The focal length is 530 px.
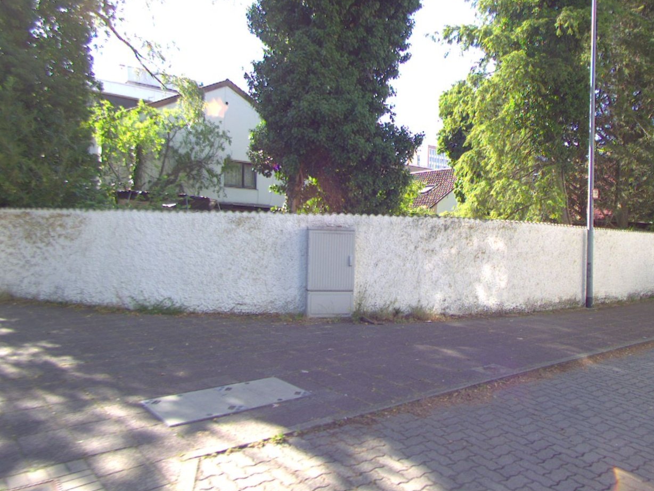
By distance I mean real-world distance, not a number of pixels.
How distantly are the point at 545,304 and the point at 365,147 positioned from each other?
16.3 feet

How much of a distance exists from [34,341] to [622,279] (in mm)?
12191

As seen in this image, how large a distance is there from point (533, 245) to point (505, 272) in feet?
3.02

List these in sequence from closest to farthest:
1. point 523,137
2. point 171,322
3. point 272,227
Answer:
point 171,322
point 272,227
point 523,137

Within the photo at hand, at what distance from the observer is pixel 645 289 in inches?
523

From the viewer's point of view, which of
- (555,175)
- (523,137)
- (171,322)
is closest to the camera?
(171,322)

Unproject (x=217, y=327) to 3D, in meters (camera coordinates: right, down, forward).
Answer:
(-1.49, 1.09, 7.45)

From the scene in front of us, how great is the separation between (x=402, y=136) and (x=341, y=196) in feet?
7.61

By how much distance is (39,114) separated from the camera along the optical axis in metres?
12.0

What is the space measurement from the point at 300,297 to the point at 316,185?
295 cm

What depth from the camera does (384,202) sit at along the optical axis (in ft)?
31.3

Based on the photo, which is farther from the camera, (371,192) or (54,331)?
(371,192)

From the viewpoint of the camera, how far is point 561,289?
10.7 meters

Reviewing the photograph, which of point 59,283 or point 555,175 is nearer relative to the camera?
point 59,283

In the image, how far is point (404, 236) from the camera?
8982 millimetres

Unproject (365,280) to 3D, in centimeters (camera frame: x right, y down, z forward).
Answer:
(66, 56, 885)

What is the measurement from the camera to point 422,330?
7487 mm

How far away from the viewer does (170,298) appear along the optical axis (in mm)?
8783

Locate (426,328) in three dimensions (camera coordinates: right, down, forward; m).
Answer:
(1.47, 1.17, 7.68)

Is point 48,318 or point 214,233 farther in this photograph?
point 214,233

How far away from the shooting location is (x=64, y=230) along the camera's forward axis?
9.19 meters

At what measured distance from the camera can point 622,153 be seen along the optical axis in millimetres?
15407

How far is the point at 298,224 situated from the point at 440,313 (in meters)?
2.82
